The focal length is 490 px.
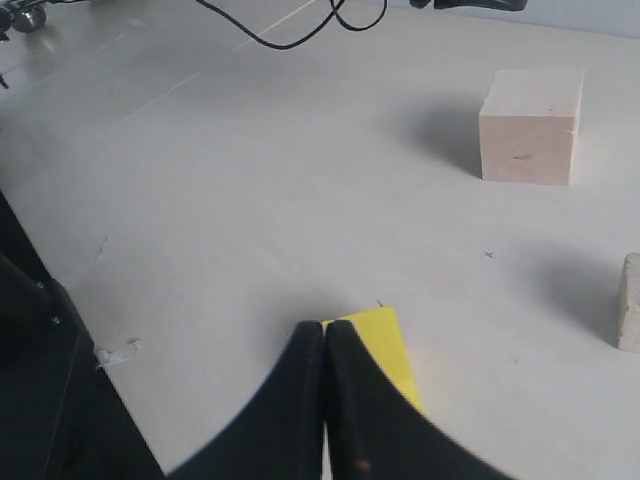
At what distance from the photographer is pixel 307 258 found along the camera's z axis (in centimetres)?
50.2

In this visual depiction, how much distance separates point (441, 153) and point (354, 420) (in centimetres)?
51.2

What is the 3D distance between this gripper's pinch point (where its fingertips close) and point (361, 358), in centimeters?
2.6

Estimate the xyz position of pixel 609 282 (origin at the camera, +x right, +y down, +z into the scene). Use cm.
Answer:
(22.9, 4.8, 39.1)

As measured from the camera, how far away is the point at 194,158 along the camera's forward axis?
0.710 meters

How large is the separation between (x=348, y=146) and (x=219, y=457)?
572mm

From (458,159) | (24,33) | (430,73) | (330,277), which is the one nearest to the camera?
(330,277)

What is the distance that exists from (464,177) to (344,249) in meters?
0.150

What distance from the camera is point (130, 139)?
814mm

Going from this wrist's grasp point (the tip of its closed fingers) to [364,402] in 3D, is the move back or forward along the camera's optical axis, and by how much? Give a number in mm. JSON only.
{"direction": "back", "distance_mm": 39}

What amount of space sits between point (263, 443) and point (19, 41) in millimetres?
1754

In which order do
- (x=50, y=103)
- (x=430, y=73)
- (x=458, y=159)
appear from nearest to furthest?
(x=458, y=159)
(x=430, y=73)
(x=50, y=103)

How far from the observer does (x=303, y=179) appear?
1.968ft

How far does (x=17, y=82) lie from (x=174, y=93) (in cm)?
57.2

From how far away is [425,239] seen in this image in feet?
1.559

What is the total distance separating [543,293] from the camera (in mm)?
400

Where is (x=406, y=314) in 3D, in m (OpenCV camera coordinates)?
(0.075, 0.080, 0.423)

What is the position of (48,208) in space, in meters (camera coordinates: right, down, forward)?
(-0.395, -0.018, 0.728)

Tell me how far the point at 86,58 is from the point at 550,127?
1.102 m

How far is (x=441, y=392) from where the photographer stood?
0.368 meters

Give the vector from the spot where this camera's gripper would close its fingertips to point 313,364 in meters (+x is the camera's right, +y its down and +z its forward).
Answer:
(-0.003, -0.006, -0.026)

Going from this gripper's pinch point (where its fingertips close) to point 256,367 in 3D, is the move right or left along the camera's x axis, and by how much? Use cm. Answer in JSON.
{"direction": "left", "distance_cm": 5.5}

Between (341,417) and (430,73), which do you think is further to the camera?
(430,73)

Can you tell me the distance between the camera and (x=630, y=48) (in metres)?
0.602

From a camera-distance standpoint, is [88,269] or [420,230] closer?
[420,230]

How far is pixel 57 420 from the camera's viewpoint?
423mm

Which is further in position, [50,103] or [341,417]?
[50,103]
